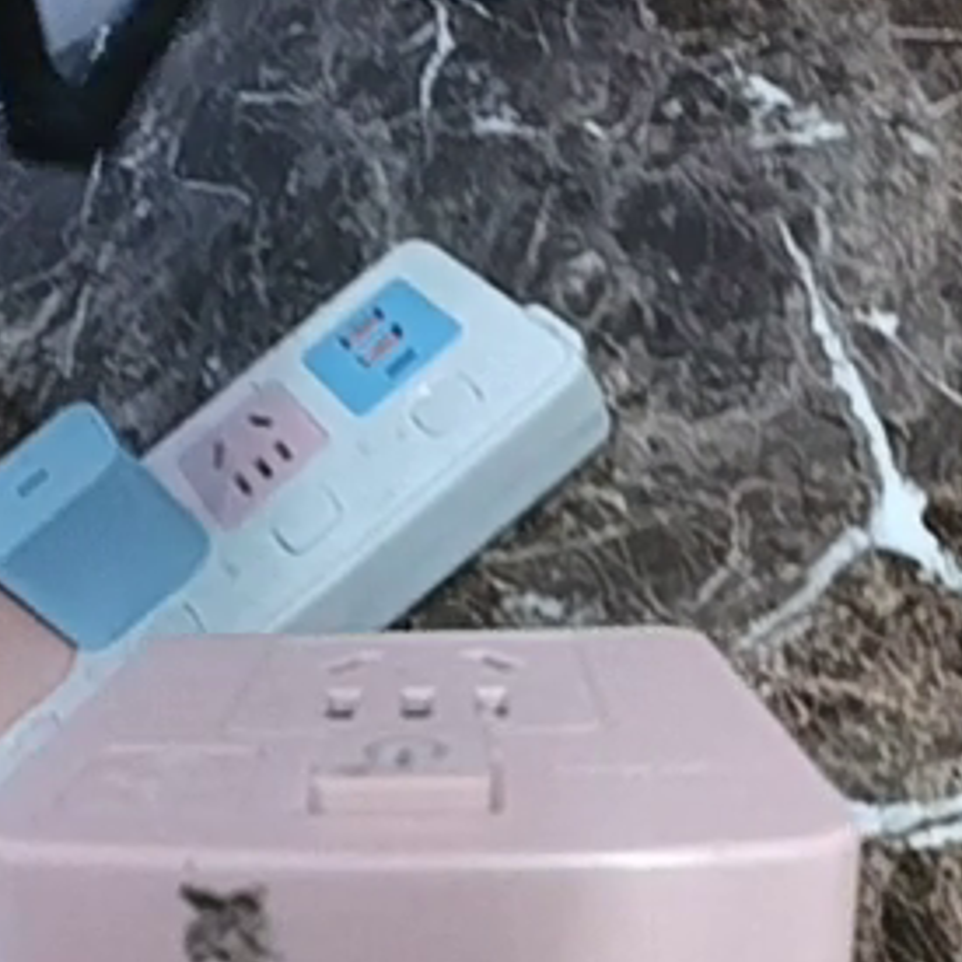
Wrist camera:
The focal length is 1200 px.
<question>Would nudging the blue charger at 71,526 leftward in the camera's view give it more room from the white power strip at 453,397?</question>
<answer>yes</answer>
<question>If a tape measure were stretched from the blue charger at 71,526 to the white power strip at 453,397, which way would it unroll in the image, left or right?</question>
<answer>right</answer>
